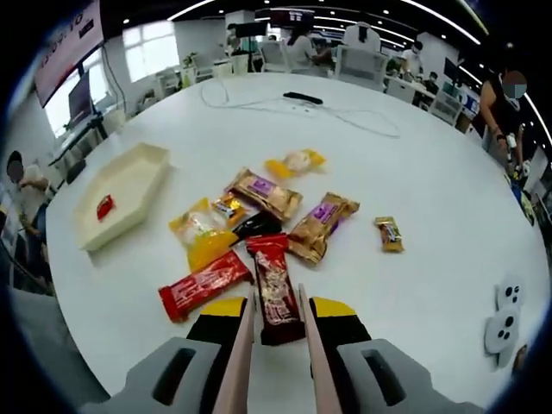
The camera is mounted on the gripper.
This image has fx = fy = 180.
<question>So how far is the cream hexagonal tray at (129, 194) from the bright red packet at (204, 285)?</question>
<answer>approx. 8.1 inches</answer>
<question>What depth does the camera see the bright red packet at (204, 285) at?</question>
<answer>approx. 5.2 inches</answer>
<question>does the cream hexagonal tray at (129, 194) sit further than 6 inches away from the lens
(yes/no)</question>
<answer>yes</answer>
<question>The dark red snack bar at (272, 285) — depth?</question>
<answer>approx. 5.2 inches</answer>
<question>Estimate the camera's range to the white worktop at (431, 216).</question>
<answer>approx. 7.4 inches</answer>
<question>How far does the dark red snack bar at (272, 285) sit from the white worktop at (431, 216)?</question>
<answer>approx. 9.1 inches</answer>
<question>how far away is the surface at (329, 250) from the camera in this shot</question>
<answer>approx. 6.5 inches</answer>
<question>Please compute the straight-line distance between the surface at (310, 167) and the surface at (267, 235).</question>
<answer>approx. 4.8 inches</answer>
